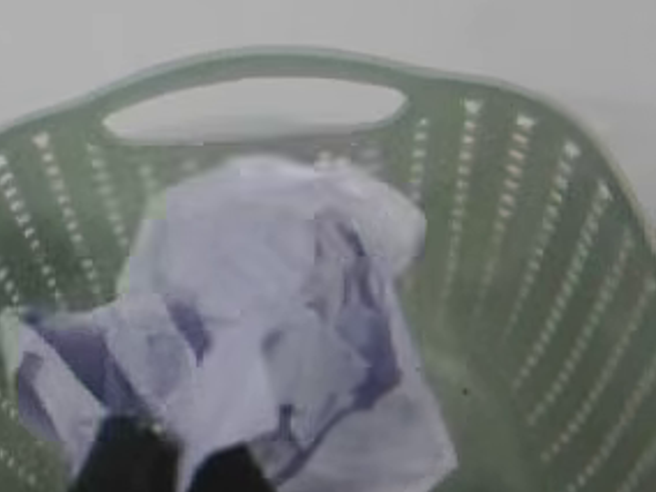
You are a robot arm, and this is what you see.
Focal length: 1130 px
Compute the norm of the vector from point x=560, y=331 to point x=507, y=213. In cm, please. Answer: Roughly 3.0 centimeters.
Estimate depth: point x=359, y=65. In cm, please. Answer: Estimated at 37.1 centimeters.
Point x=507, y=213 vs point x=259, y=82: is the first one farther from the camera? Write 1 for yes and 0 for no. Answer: 0
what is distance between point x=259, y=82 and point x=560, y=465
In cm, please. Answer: My estimate is 16.0 centimeters.
